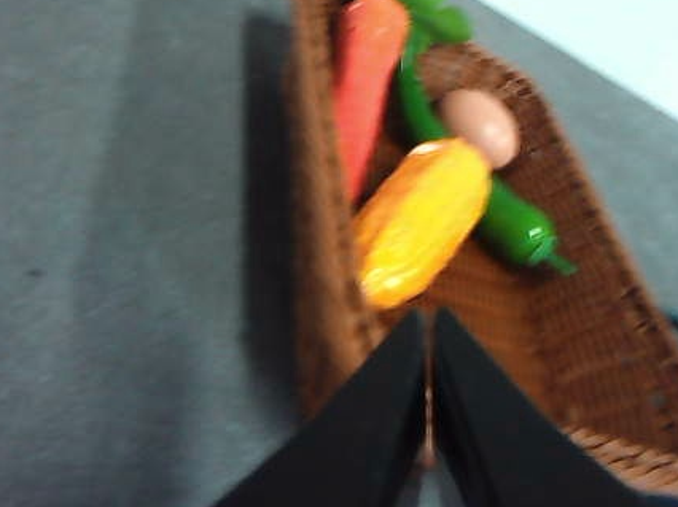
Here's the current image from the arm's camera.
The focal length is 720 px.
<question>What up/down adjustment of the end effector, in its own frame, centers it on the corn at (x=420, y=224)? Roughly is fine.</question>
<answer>Down 6 cm.</answer>
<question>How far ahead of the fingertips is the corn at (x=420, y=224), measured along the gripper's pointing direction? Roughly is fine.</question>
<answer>16 cm.</answer>
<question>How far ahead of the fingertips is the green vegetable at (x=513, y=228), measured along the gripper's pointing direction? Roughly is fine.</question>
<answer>24 cm.</answer>
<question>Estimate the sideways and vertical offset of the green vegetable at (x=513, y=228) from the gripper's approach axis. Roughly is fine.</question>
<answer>Right 4 cm; down 10 cm.</answer>
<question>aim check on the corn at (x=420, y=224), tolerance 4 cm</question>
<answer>No.</answer>
